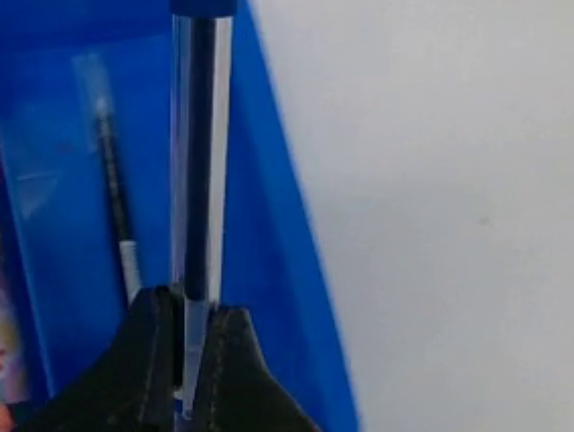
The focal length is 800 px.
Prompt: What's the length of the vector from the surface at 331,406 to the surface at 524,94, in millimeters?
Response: It comes to 221 mm.

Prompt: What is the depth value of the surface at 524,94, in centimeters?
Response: Around 40.4 cm.

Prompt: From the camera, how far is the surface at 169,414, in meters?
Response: The depth is 0.090 m.

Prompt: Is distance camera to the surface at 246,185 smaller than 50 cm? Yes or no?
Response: yes

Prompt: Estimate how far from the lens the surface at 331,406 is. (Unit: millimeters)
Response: Its depth is about 251 mm.

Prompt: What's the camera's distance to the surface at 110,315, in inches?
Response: Its depth is about 12.5 in.

